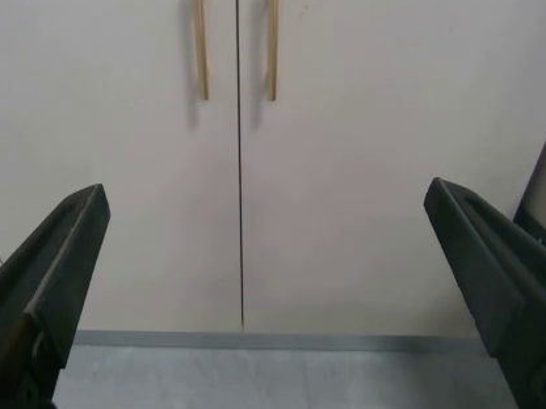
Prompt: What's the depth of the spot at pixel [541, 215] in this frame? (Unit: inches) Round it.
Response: 24 inches

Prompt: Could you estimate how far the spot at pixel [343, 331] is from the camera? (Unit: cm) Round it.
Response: 76 centimetres

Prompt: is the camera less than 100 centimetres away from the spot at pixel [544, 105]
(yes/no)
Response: Yes

